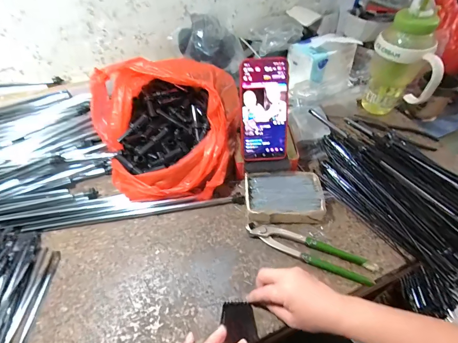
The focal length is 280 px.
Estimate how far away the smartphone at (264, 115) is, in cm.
46.0
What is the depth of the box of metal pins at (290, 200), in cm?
47.7
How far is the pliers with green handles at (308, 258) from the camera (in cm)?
43.0
